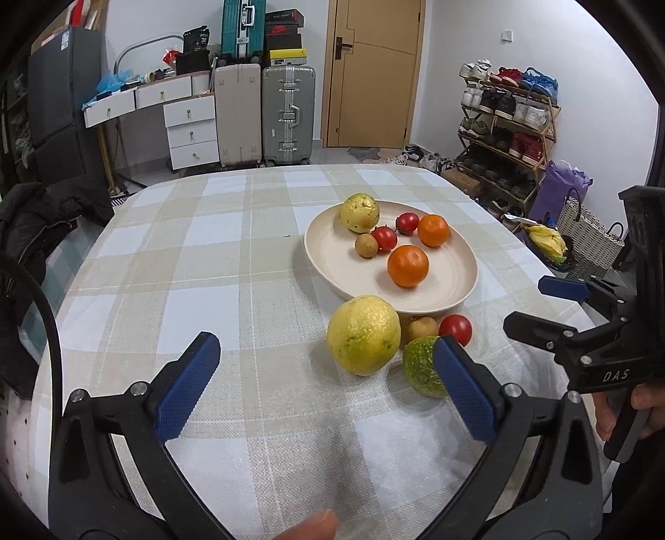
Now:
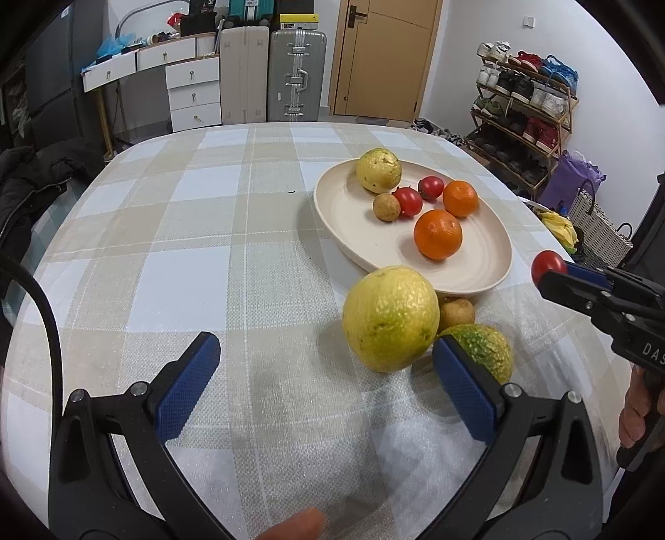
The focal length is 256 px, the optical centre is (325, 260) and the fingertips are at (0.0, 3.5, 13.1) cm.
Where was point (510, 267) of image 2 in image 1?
[473, 287]
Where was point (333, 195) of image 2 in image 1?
[322, 238]
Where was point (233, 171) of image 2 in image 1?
[236, 218]
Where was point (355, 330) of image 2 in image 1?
[334, 343]
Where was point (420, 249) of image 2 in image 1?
[393, 280]
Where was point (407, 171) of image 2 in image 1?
[386, 209]
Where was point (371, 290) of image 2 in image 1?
[345, 313]
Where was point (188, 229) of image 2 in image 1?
[202, 270]
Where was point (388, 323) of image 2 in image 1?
[357, 336]
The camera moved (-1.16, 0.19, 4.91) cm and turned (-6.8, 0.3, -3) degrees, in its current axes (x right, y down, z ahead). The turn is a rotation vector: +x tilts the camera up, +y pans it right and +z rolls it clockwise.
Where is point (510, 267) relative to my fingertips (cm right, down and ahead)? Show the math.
In image 1: (473, 287)
Lens distortion: too large to triangulate
Depth by eye: about 17.6 cm
Right of the camera: about 15.6 cm
Down from the camera: about 0.6 cm
Offset = (right, down, depth) - fingertips = (15.6, 0.6, 17.6) - (0.0, 3.5, 13.1) = (15.6, -2.9, 4.5) cm
If I closed now, would that point be between the fingertips? no
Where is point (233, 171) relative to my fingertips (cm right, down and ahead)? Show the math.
In image 1: (236, 218)
Lens distortion: too large to triangulate
Depth by eye: about 28.2 cm
Right of the camera: about -11.1 cm
Down from the camera: about -10.7 cm
Offset = (right, down, depth) - fingertips = (-11.1, -10.7, 28.2) - (0.0, 3.5, 13.1) = (-11.1, -14.2, 15.1) cm
If I closed now, would that point be between the fingertips? no
